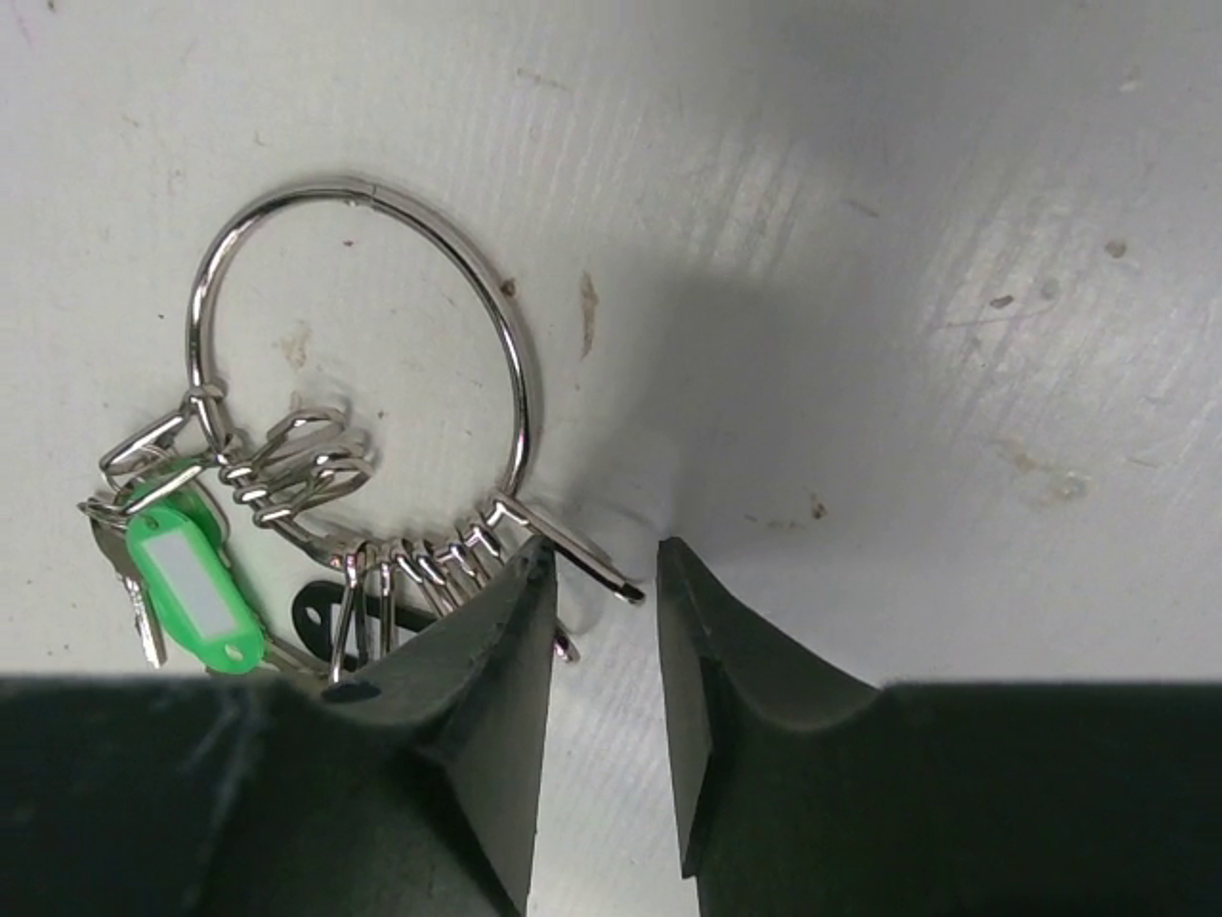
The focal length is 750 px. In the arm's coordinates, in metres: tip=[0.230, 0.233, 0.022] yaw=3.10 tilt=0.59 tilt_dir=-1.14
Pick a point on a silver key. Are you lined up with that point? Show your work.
Silver key: pixel (111, 545)
Where the gripper would land: (615, 539)
Error right in the picture: about -0.139 m
Error up in the picture: about -0.021 m
Picture right, in the arm's axes = (cos(yaw), sin(yaw)) = (cos(3.10), sin(3.10)) = (-0.999, 0.042)
Picture up, in the arm's axes = (-sin(yaw), cos(yaw)) = (-0.042, -0.999)
Move = error right * picture right + error up * picture up = -0.139 * (-0.999, 0.042) + (-0.021) * (-0.042, -0.999) = (0.140, 0.015) m
Target = tip + move = (0.230, 0.233) + (0.140, 0.015) = (0.370, 0.248) m
Length of the move = sqrt(0.140^2 + 0.015^2) = 0.141 m
Lined up (within 0.02 m)? 0.141 >= 0.02, so no
